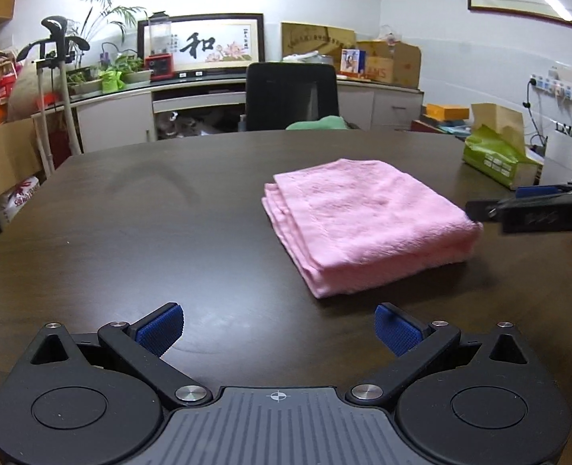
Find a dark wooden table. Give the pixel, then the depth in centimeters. column 153, row 224, 27.8cm
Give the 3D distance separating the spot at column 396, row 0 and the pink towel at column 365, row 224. 234.8cm
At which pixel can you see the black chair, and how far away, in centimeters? column 291, row 96, 132.6cm
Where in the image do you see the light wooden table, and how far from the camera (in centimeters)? I don't see any light wooden table in this image.
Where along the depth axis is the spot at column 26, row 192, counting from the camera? 107.7cm
